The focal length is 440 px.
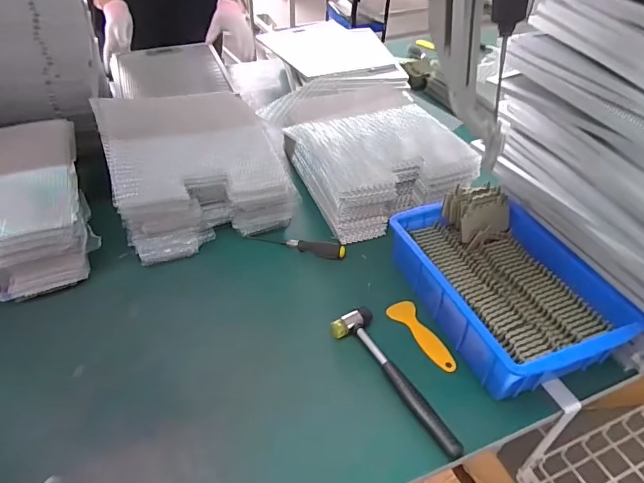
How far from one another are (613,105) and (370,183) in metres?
0.32

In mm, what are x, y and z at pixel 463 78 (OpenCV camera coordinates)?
(138, -159, 436)

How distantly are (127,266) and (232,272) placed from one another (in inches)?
6.39

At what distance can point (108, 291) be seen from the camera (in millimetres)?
654

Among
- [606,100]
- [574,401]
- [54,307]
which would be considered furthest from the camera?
[54,307]

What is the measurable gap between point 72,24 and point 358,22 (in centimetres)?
222.1

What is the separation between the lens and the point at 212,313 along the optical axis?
0.69 meters

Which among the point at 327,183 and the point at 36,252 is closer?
the point at 36,252

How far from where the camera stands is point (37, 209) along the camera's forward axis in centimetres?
65.1

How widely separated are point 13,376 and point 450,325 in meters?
0.59

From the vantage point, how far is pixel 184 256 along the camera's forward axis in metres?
0.70

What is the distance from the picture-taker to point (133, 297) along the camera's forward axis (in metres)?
0.65

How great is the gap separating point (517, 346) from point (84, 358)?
0.56m

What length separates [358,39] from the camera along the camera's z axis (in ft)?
3.98

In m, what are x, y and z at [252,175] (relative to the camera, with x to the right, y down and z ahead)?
(-0.112, -0.106, 0.704)

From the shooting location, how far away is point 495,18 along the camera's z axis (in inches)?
14.45

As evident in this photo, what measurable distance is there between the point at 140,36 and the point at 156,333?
35.10 inches

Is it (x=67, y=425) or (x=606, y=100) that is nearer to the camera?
(x=606, y=100)

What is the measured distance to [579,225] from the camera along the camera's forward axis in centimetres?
57.9

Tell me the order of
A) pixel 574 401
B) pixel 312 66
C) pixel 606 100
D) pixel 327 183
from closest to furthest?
pixel 606 100
pixel 574 401
pixel 327 183
pixel 312 66

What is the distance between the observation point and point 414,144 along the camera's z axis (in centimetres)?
78.3

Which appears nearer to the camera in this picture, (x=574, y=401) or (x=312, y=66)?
(x=574, y=401)

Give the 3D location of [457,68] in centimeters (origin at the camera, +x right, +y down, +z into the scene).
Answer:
(13.1, -16.8, 43.4)
